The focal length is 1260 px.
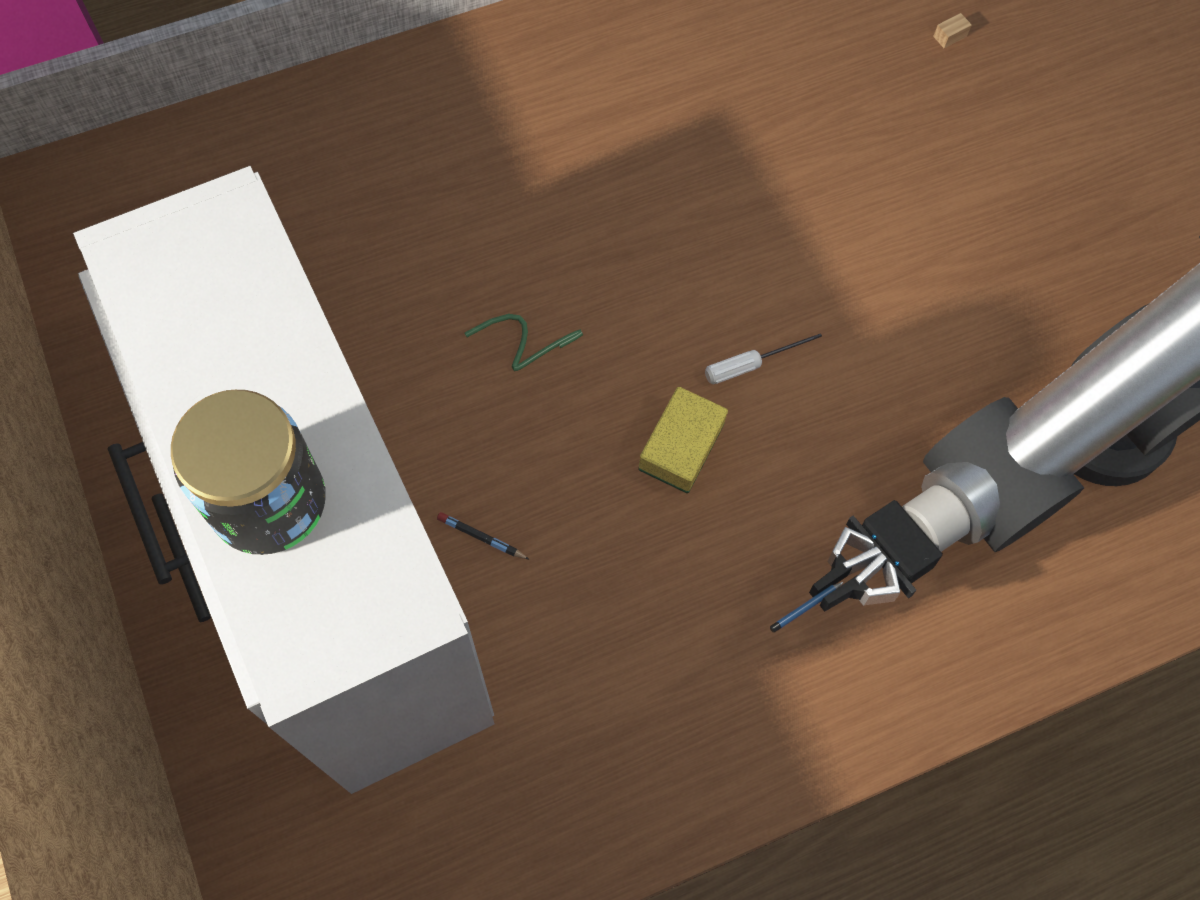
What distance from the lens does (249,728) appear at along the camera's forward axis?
4.147 ft

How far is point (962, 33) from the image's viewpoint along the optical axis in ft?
5.260

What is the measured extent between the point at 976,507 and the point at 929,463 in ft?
0.272

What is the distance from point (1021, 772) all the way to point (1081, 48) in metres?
1.132

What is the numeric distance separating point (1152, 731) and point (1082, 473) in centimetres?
92.4

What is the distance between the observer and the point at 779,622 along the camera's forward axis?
119.7 centimetres

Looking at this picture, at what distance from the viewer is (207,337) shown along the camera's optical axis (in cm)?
101.3

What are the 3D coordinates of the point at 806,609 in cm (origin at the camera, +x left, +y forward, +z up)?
(-19.7, 120.6, -15.2)

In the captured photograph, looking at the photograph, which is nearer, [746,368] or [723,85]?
[746,368]

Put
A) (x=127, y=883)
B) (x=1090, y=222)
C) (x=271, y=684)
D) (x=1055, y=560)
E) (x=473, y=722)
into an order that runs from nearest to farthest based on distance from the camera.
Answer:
(x=271, y=684) < (x=127, y=883) < (x=473, y=722) < (x=1055, y=560) < (x=1090, y=222)

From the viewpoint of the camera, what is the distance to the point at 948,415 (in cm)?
141.4

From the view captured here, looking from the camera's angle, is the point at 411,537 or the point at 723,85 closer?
the point at 411,537

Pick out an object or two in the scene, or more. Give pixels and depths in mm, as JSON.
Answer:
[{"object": "block", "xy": [952, 30], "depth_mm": 1594}]

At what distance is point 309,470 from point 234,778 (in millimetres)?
490

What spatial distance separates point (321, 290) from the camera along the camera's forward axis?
1455mm

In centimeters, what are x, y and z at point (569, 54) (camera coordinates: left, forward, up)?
(3.8, 159.2, 49.9)

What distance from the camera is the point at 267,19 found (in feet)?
4.888

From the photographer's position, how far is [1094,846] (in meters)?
2.017
